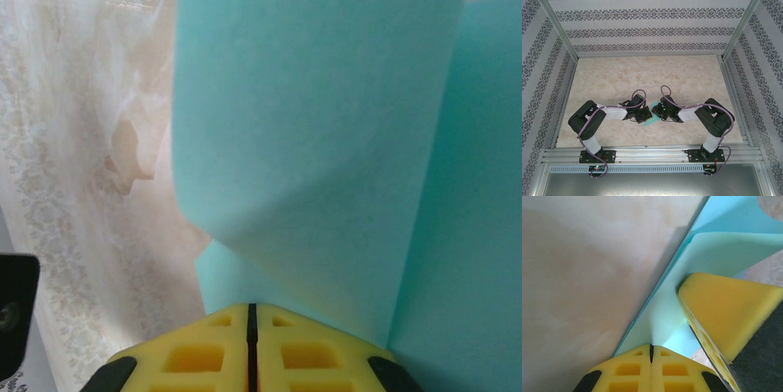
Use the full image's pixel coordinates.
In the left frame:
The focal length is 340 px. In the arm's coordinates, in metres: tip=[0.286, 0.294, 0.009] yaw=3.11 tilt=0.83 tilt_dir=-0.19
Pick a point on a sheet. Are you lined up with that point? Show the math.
Sheet: pixel (322, 137)
Where the gripper would land, going straight down: (262, 316)
Offset right in the picture ≈ 0.017 m
Offset up in the picture ≈ 0.053 m
Picture right, in the arm's axes = (cos(yaw), sin(yaw)) = (cos(3.11), sin(3.11)) = (-1.000, 0.032)
Picture up, in the arm's axes = (-sin(yaw), cos(yaw)) = (-0.032, -1.000)
Move = offset right · picture right + offset up · picture up = 0.017 · (-1.000, 0.032) + 0.053 · (-0.032, -1.000) = (-0.019, -0.052) m
New position = tip + move = (0.286, 0.294) + (-0.019, -0.052) = (0.267, 0.242) m
Distance to move = √((-0.019)² + (-0.052)²) = 0.055 m
Lined up (within 0.02 m)? 0.055 ≥ 0.02, so no
